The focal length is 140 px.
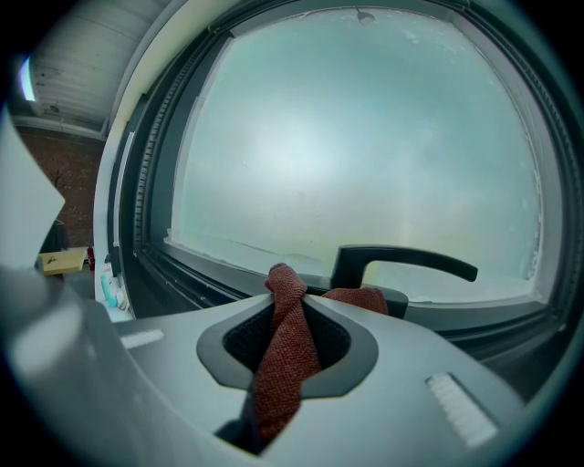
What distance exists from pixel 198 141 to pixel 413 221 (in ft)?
1.289

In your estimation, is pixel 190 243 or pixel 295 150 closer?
pixel 295 150

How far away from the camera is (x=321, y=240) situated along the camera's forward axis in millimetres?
149

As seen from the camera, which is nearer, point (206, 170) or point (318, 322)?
point (318, 322)

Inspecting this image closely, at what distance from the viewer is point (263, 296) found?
0.319ft

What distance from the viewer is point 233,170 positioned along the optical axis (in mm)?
197

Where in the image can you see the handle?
[401,254]

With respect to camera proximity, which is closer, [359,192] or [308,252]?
[359,192]

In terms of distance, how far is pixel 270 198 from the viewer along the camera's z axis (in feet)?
0.566

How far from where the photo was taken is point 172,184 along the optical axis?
265 millimetres

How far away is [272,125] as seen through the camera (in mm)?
168

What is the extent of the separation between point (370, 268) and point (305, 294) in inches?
2.88

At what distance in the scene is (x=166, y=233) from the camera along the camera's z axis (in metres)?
0.265

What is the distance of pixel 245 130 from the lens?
0.615 feet

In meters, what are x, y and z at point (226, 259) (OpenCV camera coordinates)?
(-0.105, 0.049, 0.206)

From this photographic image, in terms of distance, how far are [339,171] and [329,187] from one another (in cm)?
2.0

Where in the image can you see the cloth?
[278,365]

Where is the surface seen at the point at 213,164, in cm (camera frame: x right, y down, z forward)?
(-14.1, -11.5, 21.5)

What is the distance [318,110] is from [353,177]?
0.098m
